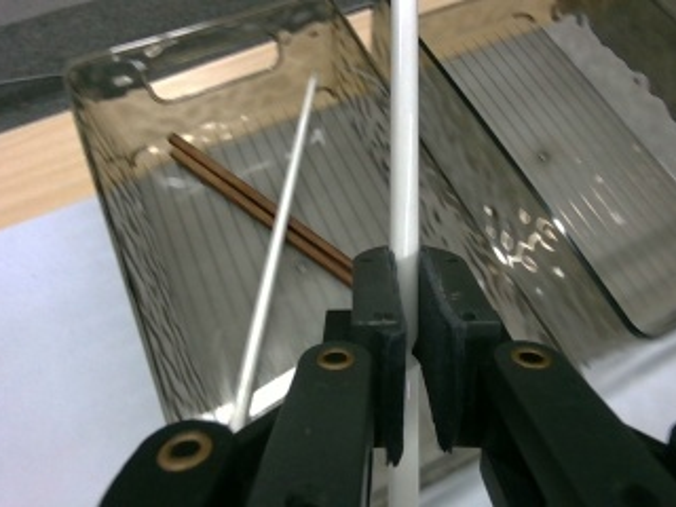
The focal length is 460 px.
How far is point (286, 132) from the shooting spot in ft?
1.057

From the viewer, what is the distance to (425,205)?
260 millimetres

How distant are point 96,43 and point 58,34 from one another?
10.8cm

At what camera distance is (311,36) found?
0.296m

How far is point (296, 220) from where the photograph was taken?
11.23 inches

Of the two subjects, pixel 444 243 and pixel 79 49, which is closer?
pixel 444 243

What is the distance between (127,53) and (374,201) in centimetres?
16.6

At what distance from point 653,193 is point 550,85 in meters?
0.110

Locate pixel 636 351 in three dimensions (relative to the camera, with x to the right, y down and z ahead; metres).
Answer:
(0.176, 0.058, 0.257)

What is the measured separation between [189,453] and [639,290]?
295 mm

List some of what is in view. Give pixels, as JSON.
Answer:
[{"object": "white chopstick", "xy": [402, 138]}]

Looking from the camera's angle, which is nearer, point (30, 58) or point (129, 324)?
point (129, 324)

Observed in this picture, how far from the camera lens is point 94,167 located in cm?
22.3

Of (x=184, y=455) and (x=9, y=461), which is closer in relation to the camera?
(x=184, y=455)

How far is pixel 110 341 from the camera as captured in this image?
263mm

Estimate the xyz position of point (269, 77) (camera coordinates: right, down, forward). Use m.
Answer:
(-0.045, -0.118, 0.311)

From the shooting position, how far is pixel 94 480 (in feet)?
0.771

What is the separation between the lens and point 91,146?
0.771ft
